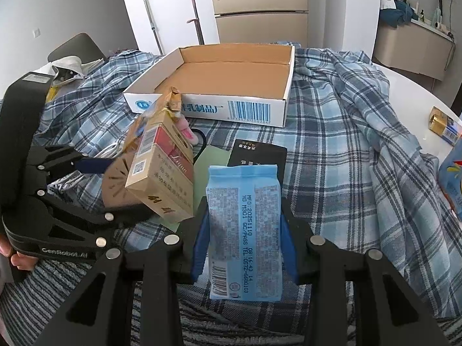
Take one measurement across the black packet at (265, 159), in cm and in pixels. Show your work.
True size ≈ 4.7 cm
Edges: (232, 149), (284, 166)
Apparent size = √((284 − 232)² + (166 − 149)²) = 55 px
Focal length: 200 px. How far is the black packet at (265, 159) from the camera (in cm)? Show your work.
Depth = focal length × true size / apparent size = 200 × 4.7 / 55 = 17.1 cm
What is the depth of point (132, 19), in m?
1.338
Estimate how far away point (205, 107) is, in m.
0.238
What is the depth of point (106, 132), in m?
0.247
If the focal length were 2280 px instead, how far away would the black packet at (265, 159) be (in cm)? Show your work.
Depth = focal length × true size / apparent size = 2280 × 4.7 / 55 = 194.8 cm
